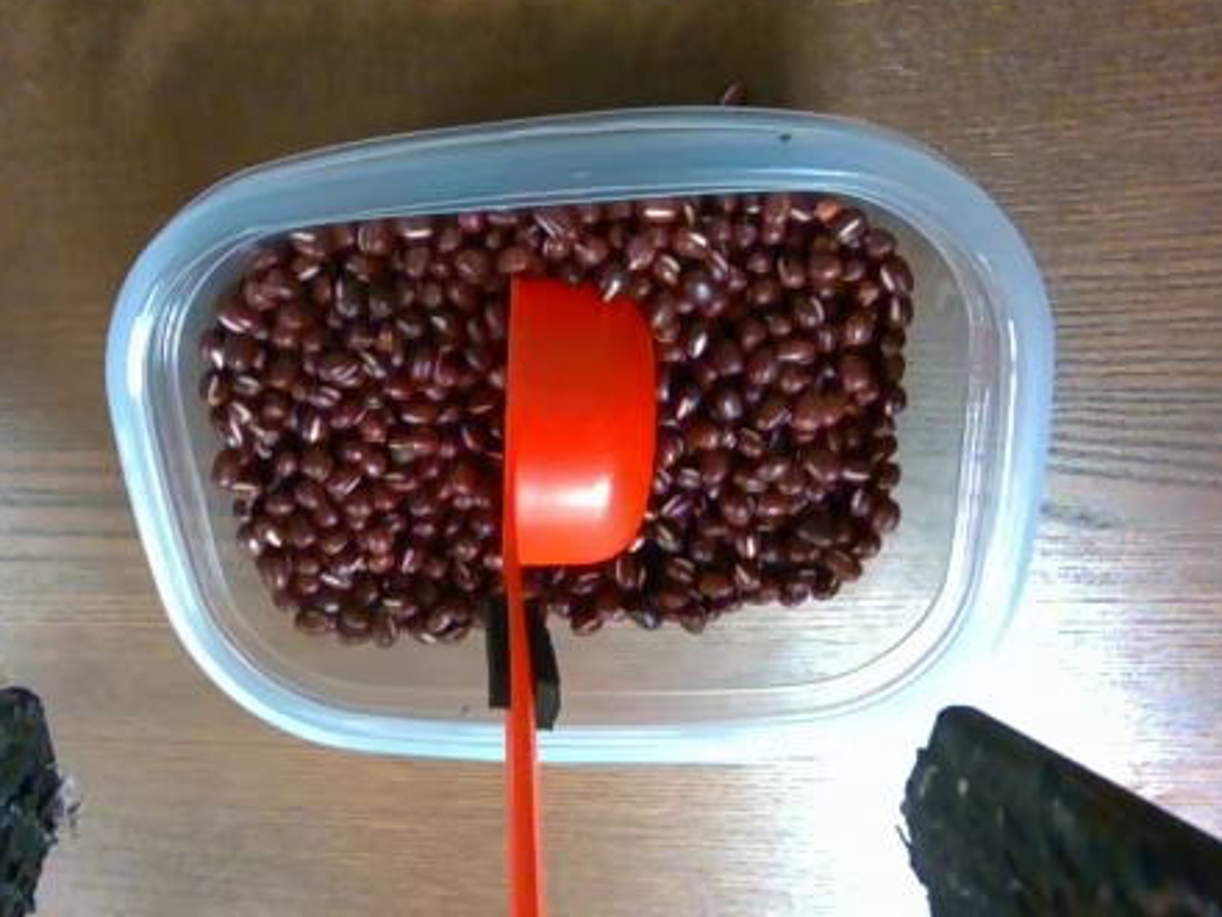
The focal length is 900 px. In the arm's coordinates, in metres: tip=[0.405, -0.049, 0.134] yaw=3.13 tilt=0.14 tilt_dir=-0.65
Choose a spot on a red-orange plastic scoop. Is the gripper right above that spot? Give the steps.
Red-orange plastic scoop: pixel (579, 420)
Spot straight below the gripper: (542, 465)
Gap right in the image ≈ 0.006 m
Gap up in the image ≈ 0.008 m
Image right, in the arm's axes = (cos(yaw), sin(yaw)) = (cos(3.13), sin(3.13)) = (-1.000, 0.012)
Image up, in the arm's axes = (-sin(yaw), cos(yaw)) = (-0.012, -1.000)
Move = gap right × image right + gap up × image up = 0.006 × (-1.000, 0.012) + 0.008 × (-0.012, -1.000) = (-0.006, -0.008) m
Goal = tip + move = (0.405, -0.049) + (-0.006, -0.008) = (0.399, -0.057) m
Distance to move = √((-0.006)² + (-0.008)²) = 0.010 m
Lined up (within 0.02 m)? 0.010 < 0.02, so yes
